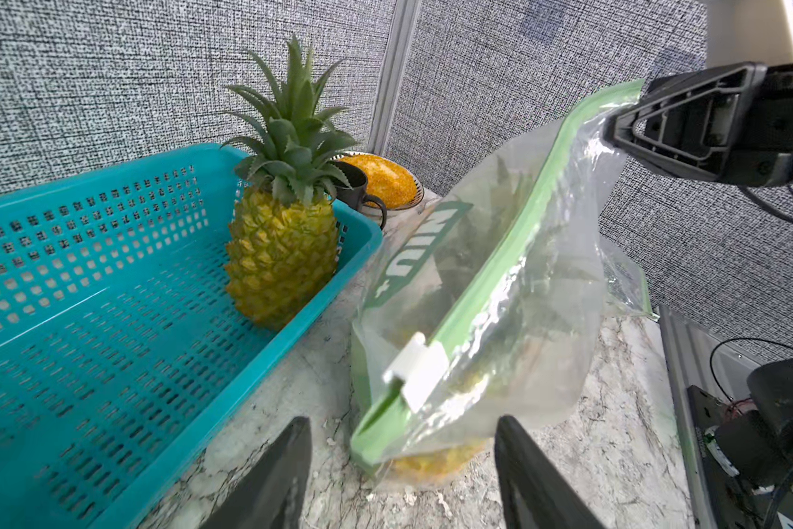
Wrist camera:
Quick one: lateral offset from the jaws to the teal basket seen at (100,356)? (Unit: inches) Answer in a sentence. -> In the left-right direction, the teal basket seen at (100,356) is displaced from the claw by 10.4 inches left.
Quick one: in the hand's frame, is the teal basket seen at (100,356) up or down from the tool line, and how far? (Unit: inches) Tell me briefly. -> It's 4.6 inches down.
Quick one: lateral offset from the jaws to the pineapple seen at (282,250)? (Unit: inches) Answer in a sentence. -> In the left-right direction, the pineapple seen at (282,250) is displaced from the claw by 4.0 inches left.
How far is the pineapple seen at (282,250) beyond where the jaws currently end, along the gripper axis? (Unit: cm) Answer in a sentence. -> In the pointing direction, the distance still to close between the jaws and the pineapple seen at (282,250) is 18.7 centimeters.
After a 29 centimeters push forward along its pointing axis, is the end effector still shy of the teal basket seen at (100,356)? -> No.
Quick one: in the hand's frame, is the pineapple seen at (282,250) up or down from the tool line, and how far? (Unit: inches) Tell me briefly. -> It's 1.5 inches down in the gripper's frame.
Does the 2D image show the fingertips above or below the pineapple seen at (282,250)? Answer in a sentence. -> In the 2D image, the fingertips are below the pineapple seen at (282,250).
